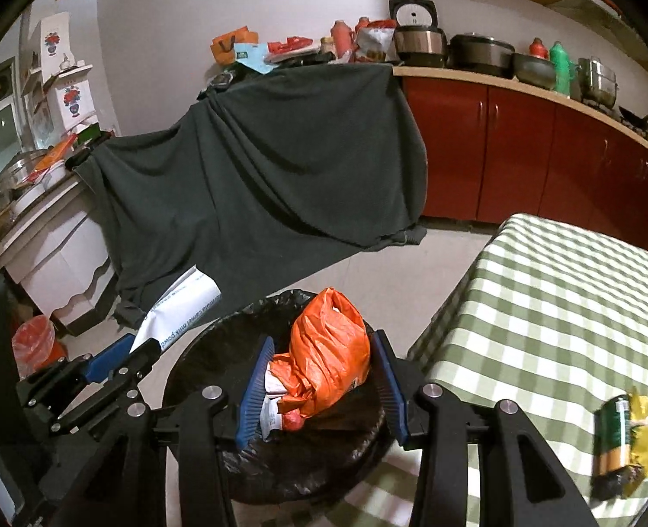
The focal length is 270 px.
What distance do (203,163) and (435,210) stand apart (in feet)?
3.788

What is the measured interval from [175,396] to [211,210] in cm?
114.6

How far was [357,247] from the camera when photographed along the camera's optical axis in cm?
121.2

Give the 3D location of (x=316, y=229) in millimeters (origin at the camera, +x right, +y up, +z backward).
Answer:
(-34, 162, -1272)

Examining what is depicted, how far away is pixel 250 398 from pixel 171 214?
1.306 metres

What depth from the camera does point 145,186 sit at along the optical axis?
105.4cm

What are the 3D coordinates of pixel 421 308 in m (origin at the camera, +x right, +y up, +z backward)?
(0.351, -0.160, -0.898)

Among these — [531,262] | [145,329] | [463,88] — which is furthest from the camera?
[463,88]

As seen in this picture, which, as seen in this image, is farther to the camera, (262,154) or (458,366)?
(262,154)

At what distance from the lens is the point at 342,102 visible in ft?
3.109

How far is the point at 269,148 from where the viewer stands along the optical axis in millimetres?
1122

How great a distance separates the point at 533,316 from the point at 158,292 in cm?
130.3

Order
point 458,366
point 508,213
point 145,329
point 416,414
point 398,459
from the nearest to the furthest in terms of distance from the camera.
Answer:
1. point 416,414
2. point 398,459
3. point 458,366
4. point 145,329
5. point 508,213

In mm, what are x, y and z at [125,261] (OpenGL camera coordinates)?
(-985, 21, -1053)

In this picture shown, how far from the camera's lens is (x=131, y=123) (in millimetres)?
1729

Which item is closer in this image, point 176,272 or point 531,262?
point 531,262

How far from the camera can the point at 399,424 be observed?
0.209 feet

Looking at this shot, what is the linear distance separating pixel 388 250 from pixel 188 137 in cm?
115.6

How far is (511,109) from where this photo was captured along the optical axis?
73.8 cm

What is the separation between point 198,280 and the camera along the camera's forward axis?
20.0cm

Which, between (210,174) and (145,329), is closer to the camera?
(145,329)

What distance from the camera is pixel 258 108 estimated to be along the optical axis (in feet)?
3.409

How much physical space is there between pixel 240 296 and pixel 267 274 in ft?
0.509
